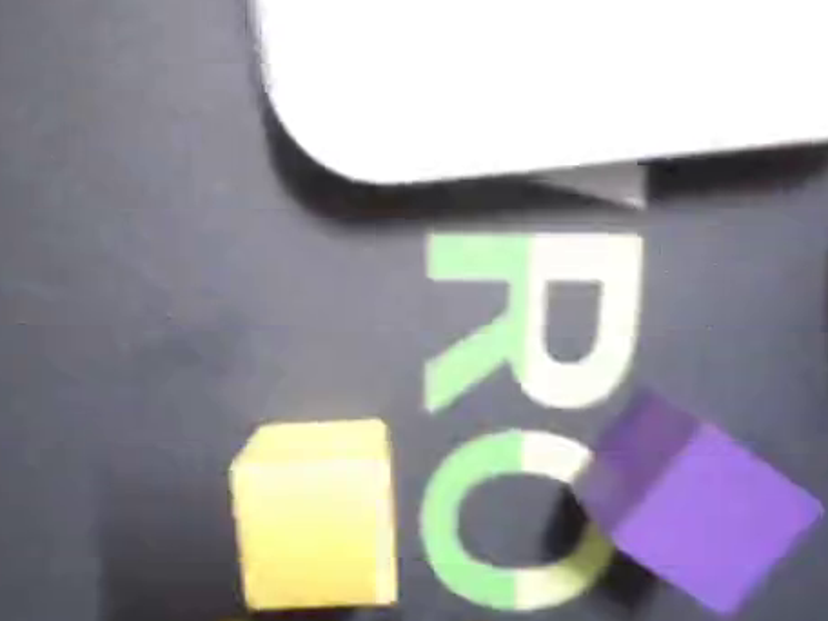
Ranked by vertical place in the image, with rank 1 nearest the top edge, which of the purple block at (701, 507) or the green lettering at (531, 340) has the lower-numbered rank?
the green lettering
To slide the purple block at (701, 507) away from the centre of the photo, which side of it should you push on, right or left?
left
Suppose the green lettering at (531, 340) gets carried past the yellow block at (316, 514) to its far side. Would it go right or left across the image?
left
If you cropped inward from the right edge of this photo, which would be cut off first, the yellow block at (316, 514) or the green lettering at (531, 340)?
the green lettering
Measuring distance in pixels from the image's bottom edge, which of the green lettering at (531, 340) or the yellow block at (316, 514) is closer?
the yellow block
